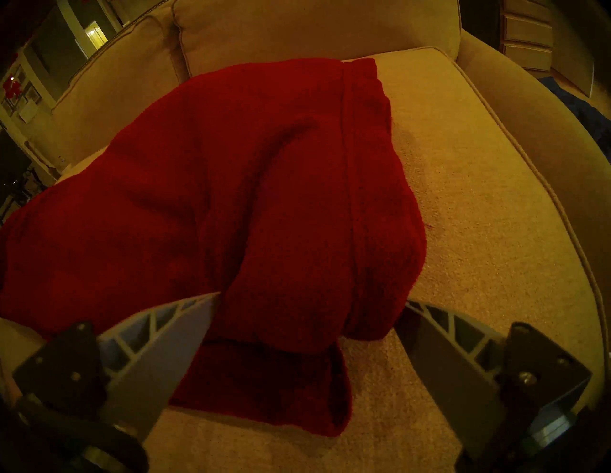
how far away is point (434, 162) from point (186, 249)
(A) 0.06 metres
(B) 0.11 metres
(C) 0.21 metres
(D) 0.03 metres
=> (C)
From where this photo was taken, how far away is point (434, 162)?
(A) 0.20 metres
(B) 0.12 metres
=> (A)
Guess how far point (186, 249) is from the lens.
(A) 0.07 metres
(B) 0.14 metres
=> (B)
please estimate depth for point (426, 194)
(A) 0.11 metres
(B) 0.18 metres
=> (B)
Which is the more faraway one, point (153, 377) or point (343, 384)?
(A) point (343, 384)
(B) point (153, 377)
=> (A)
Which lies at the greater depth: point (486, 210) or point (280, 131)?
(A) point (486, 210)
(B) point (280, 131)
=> (A)
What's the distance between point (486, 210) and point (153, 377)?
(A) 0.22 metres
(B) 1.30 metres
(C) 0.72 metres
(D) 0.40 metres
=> (A)
